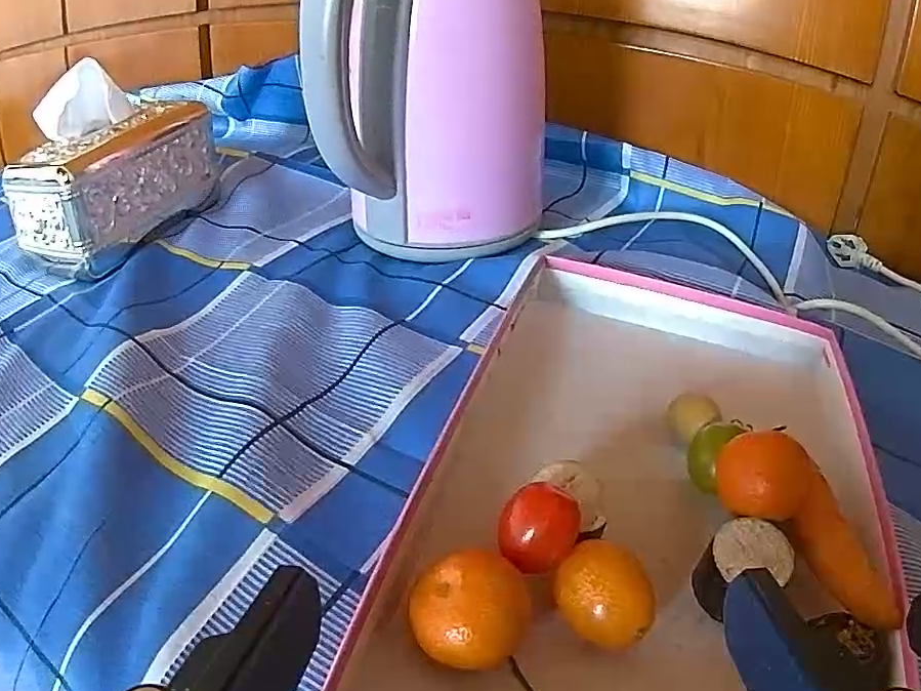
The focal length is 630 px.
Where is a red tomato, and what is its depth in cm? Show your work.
Position in the image: (539, 522)
Edges: (510, 561), (566, 491)
Apparent span = √((566 − 510)² + (561 − 491)²) = 90 px
True span ≈ 3.0 cm
Depth = focal length × true span ÷ apparent span = 630 × 3.0 ÷ 90 = 21.0 cm
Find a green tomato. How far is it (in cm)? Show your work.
Position in the image: (705, 466)
Edges: (694, 484), (725, 422)
Apparent span = √((725 − 694)² + (484 − 422)²) = 69 px
True span ≈ 3.0 cm
Depth = focal length × true span ÷ apparent span = 630 × 3.0 ÷ 69 = 27.4 cm
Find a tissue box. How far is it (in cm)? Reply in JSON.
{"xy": [84, 198], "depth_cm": 36.5}
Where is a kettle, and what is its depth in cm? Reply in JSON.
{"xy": [420, 17], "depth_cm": 31.9}
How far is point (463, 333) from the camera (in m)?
0.356
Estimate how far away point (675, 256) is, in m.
0.436
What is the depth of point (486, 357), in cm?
28.8
